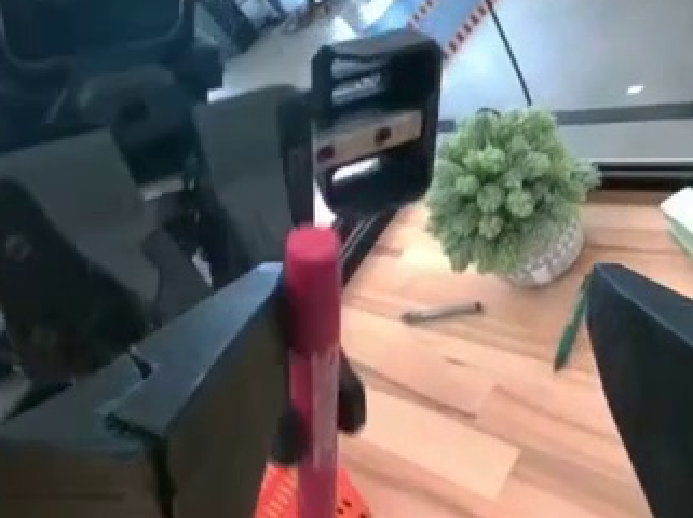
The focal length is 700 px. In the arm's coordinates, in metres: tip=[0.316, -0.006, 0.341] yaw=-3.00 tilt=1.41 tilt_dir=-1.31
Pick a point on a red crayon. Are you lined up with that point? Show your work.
Red crayon: pixel (311, 242)
Going straight down, the gripper lands: below the picture
Offset right in the picture ≈ -0.009 m
Offset up in the picture ≈ -0.004 m
Picture right, in the arm's axes = (cos(yaw), sin(yaw)) = (cos(-3.00), sin(-3.00)) = (-0.990, -0.141)
Picture up, in the arm's axes = (-sin(yaw), cos(yaw)) = (0.141, -0.990)
Move = offset right · picture right + offset up · picture up = -0.009 · (-0.990, -0.141) + (-0.004) · (0.141, -0.990) = (0.008, 0.005) m
Goal = tip + move = (0.316, -0.006) + (0.008, 0.005) = (0.324, -0.001) m
Length of the move = √(0.008² + 0.005²) = 0.009 m
Lined up (within 0.02 m)? 0.009 < 0.02, so yes
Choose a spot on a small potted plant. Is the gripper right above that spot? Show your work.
Small potted plant: pixel (512, 184)
Going straight down, the gripper lands: below the picture
Offset right in the picture ≈ -0.057 m
Offset up in the picture ≈ 0.371 m
Picture right, in the arm's axes = (cos(yaw), sin(yaw)) = (cos(-3.00), sin(-3.00)) = (-0.990, -0.141)
Picture up, in the arm's axes = (-sin(yaw), cos(yaw)) = (0.141, -0.990)
Move = offset right · picture right + offset up · picture up = -0.057 · (-0.990, -0.141) + 0.371 · (0.141, -0.990) = (0.109, -0.359) m
Goal = tip + move = (0.316, -0.006) + (0.109, -0.359) = (0.425, -0.365) m
Length of the move = √(0.109² + (-0.359)²) = 0.375 m
Lined up (within 0.02 m)? 0.375 ≥ 0.02, so no
